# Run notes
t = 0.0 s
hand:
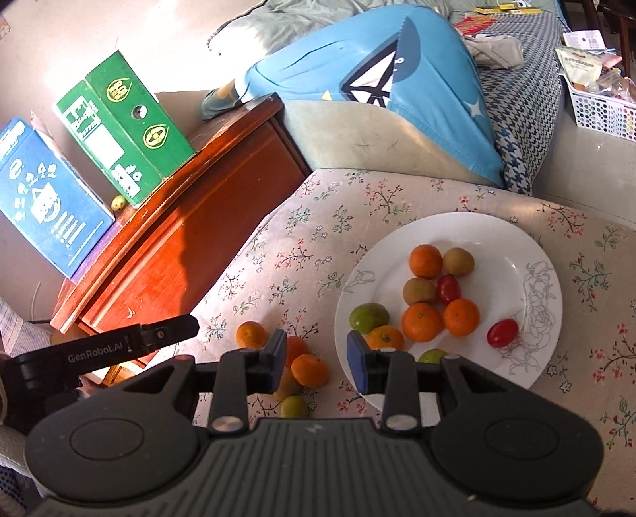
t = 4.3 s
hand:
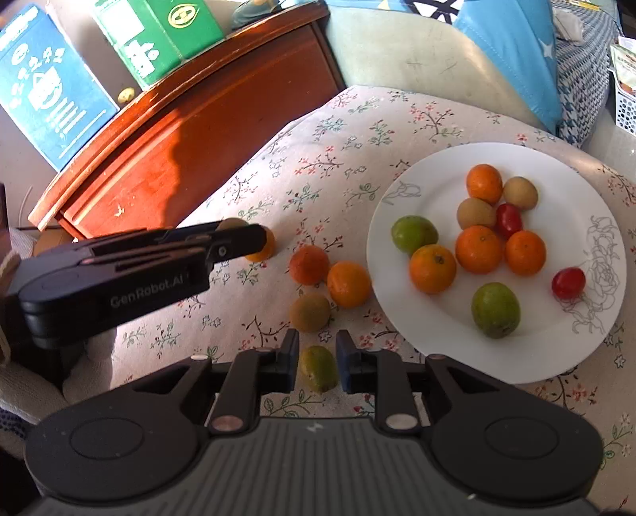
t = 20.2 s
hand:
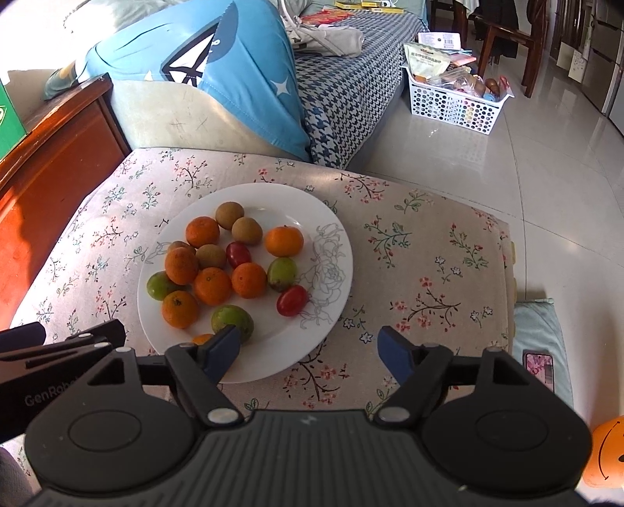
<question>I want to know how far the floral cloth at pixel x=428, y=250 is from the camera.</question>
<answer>About 10.3 in</answer>
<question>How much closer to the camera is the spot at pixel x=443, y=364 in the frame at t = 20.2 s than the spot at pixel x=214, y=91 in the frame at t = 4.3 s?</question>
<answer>9.4 in</answer>
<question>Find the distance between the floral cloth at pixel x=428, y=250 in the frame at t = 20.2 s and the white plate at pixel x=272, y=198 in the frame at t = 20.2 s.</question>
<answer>About 6.5 in</answer>
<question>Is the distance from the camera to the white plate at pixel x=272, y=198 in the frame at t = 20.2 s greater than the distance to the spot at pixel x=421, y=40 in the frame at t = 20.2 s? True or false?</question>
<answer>False</answer>
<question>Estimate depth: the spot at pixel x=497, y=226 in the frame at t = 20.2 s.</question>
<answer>About 10.6 in</answer>
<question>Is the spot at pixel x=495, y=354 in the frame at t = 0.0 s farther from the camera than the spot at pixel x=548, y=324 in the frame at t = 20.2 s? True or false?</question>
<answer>False</answer>
